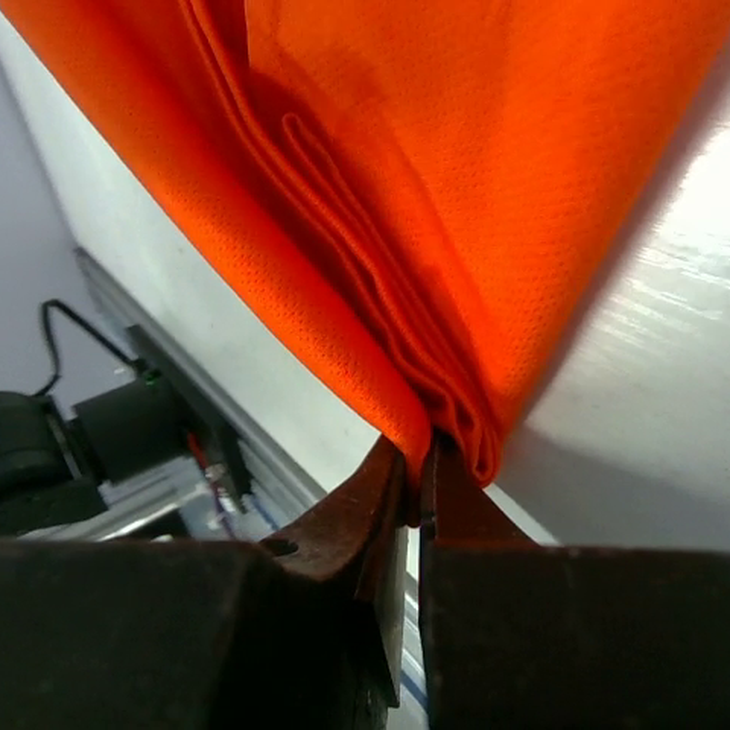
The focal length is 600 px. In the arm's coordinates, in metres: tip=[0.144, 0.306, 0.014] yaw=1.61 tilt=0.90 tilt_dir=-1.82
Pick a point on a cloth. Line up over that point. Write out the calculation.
Cloth: at (408, 178)
Going straight down, the gripper lands at: (446, 422)
Gap right in the picture ≈ -0.007 m
Gap up in the picture ≈ 0.062 m
Picture right, in the arm's axes = (cos(yaw), sin(yaw)) = (cos(1.61), sin(1.61)) = (-0.039, 0.999)
Picture up, in the arm's axes = (-sin(yaw), cos(yaw)) = (-0.999, -0.039)
Move = gap right × picture right + gap up × picture up = -0.007 × (-0.039, 0.999) + 0.062 × (-0.999, -0.039) = (-0.062, -0.009) m
Goal = tip + move = (0.144, 0.306) + (-0.062, -0.009) = (0.082, 0.297) m
Distance to move = √((-0.062)² + (-0.009)²) = 0.063 m
Lined up already (within 0.02 m)? 0.063 ≥ 0.02, so no
